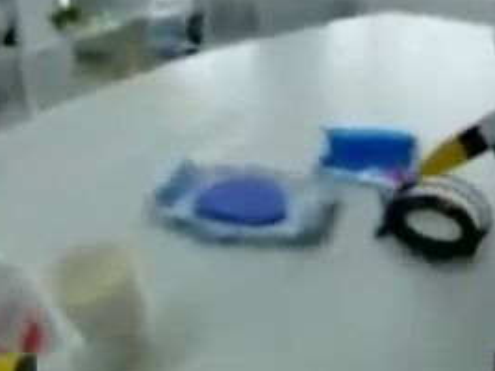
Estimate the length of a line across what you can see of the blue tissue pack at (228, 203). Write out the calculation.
Actual size ≈ 21.6 cm
Edge pixels: (151, 196), (334, 214)
Apparent size = sqrt((334 - 151)^2 + (214 - 196)^2) = 184 px
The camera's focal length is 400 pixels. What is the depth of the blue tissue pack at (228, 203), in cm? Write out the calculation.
Depth = focal length * actual size / apparent size = 400 * 21.6 / 184 = 47.0 cm
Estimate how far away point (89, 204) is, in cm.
50.9
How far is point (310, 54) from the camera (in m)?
1.128
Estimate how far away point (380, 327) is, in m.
0.297
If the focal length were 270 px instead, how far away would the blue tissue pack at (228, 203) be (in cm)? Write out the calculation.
Depth = focal length * actual size / apparent size = 270 * 21.6 / 184 = 31.7 cm
